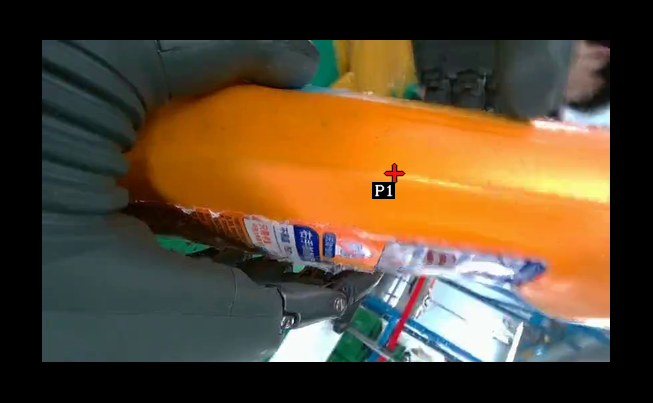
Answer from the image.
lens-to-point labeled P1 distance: 10 cm
